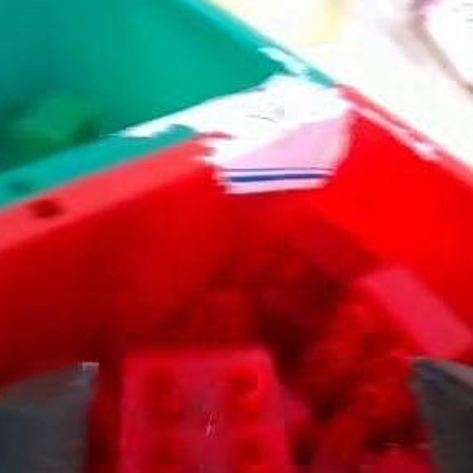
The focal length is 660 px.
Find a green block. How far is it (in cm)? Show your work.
Location: (60, 121)
Edges: (13, 140), (92, 107)
Span in pixels = sqrt((92 - 13)^2 + (140 - 107)^2) = 86 px
Physical span ≈ 3.5 cm
Distance = focal length * physical span / span in pixels = 660 * 3.5 / 86 = 26.9 cm
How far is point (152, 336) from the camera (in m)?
0.193
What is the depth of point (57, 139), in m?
0.245
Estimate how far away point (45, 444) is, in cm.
7.6
